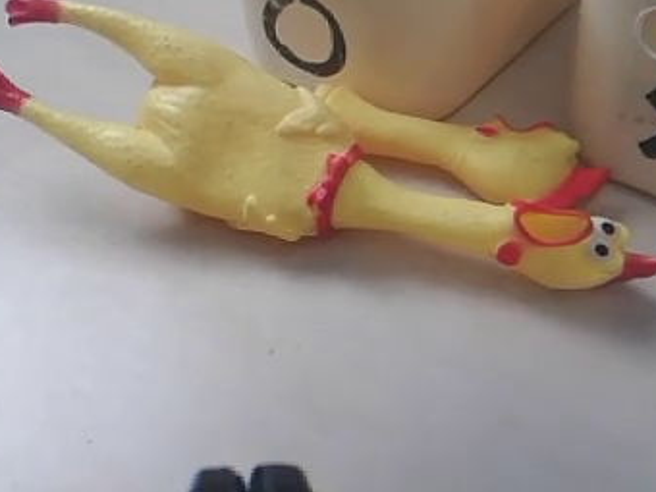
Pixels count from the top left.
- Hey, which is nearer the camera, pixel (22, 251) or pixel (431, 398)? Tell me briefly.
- pixel (431, 398)
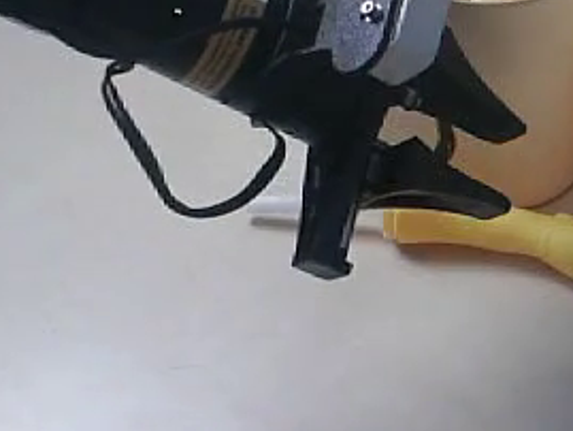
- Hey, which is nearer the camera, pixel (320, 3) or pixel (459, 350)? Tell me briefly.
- pixel (320, 3)
